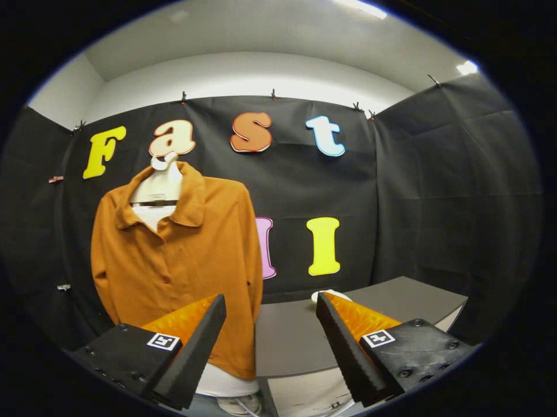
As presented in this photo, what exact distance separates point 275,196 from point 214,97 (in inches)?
28.23

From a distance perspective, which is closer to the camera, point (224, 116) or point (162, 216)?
point (162, 216)

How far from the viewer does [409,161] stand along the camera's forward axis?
882 millimetres

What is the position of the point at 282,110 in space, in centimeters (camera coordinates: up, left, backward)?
(61.9, -2.9, -91.9)

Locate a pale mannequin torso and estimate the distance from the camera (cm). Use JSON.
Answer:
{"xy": [158, 188], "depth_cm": 37.2}

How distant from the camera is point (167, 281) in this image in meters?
0.329

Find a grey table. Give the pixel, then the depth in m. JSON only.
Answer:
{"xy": [296, 336], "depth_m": 0.321}

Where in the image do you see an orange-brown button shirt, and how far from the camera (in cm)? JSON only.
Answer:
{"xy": [180, 260], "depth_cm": 34.6}

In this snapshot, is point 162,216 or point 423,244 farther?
point 423,244

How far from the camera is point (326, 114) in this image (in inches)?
38.92

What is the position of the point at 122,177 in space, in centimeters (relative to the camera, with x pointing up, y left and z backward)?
(18.0, 72.9, -65.6)

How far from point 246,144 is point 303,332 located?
87.1cm

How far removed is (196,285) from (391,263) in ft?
3.421

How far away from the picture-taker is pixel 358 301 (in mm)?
447

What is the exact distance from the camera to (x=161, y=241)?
33.8cm

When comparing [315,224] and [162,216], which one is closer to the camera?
[162,216]

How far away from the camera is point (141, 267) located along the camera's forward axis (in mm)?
322

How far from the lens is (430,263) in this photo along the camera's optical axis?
2.383 ft

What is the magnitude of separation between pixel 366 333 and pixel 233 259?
1.083ft

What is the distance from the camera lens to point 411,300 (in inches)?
14.77
